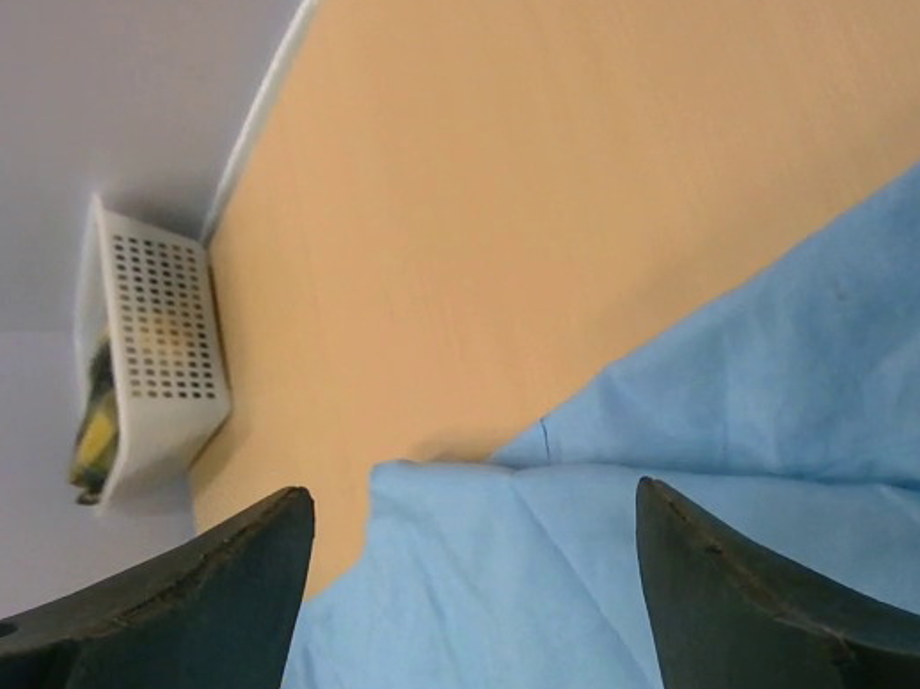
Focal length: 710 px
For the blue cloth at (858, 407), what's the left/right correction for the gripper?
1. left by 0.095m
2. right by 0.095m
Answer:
2. right by 0.095m
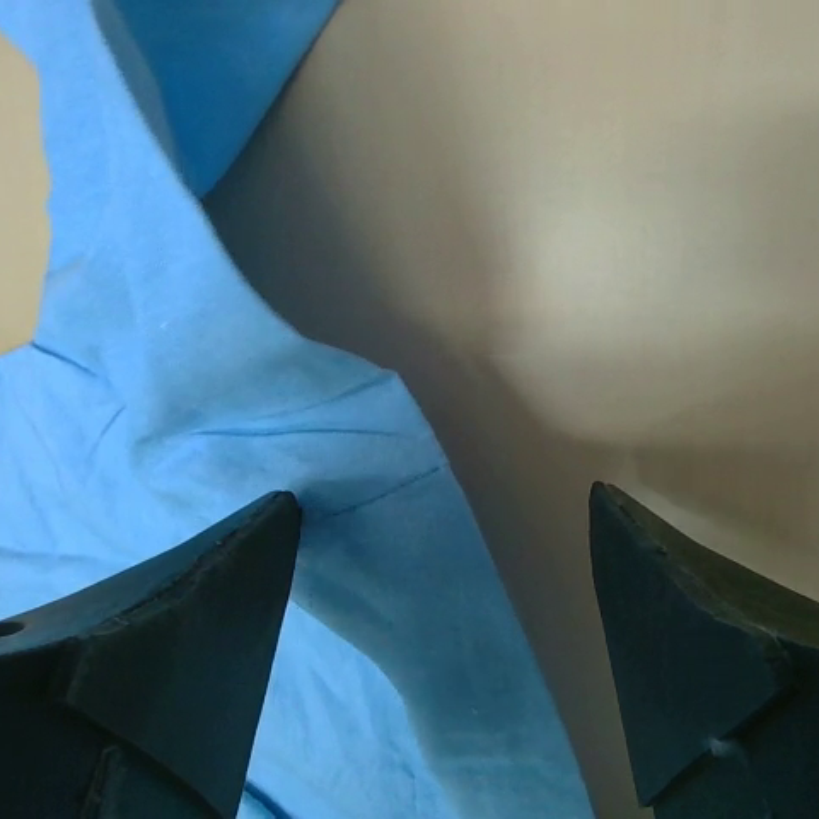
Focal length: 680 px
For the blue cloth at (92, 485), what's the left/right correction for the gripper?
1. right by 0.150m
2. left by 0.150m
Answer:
2. left by 0.150m
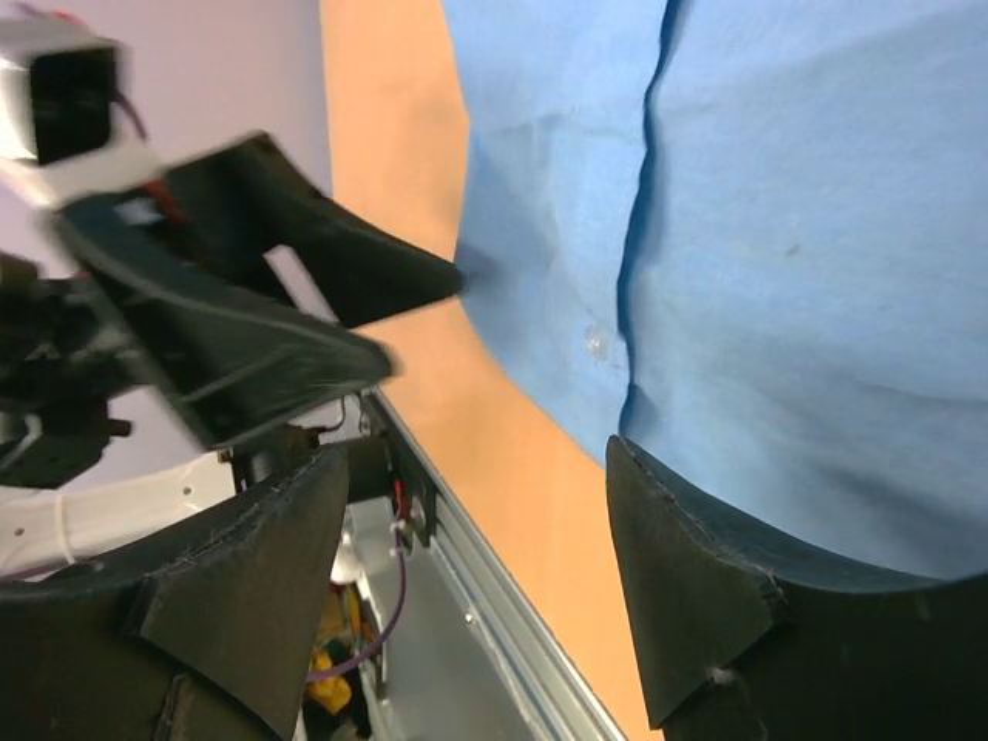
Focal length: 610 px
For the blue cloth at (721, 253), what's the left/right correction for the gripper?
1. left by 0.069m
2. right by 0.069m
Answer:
2. right by 0.069m
